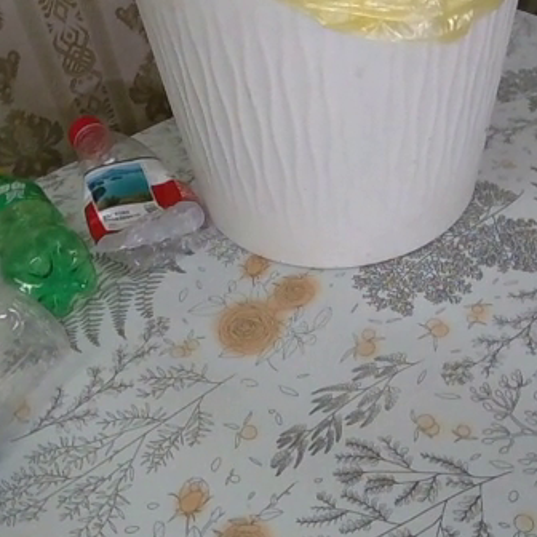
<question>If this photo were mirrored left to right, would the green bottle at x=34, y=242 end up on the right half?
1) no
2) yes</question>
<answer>2</answer>
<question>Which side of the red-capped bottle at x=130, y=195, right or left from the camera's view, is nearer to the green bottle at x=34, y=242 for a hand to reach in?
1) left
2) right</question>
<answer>1</answer>
